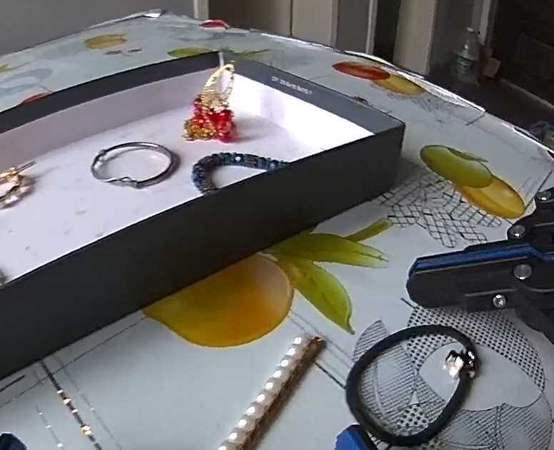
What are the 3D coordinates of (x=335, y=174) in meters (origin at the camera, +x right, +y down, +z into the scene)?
(0.028, -0.024, 0.203)

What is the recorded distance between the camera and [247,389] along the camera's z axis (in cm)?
14.0

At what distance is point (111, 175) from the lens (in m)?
0.238

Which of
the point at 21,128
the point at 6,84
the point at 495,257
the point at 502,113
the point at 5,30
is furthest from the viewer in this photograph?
the point at 502,113

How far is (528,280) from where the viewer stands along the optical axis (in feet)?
0.429

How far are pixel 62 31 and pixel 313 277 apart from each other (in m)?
1.481

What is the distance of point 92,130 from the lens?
11.01 inches

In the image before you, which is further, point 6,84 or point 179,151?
point 6,84

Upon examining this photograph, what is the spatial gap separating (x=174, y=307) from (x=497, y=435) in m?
0.134

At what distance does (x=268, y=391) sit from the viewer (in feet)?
0.448

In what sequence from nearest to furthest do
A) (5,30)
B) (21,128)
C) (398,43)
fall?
1. (21,128)
2. (5,30)
3. (398,43)

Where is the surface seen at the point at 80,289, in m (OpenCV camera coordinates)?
(-0.066, 0.020, 0.137)

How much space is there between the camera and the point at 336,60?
0.467 m

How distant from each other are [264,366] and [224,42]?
1.505ft

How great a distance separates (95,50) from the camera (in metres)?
0.492

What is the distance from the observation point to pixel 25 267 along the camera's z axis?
17.5 cm

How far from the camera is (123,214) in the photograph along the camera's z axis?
8.22 inches

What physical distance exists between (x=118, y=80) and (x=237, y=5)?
2082 millimetres

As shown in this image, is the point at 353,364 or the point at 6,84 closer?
the point at 353,364

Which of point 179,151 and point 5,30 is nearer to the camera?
point 179,151

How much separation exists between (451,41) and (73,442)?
3.833m

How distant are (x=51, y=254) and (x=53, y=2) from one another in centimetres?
142.1

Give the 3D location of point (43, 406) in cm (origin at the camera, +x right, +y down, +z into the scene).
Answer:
(-7.9, 6.0, 12.5)
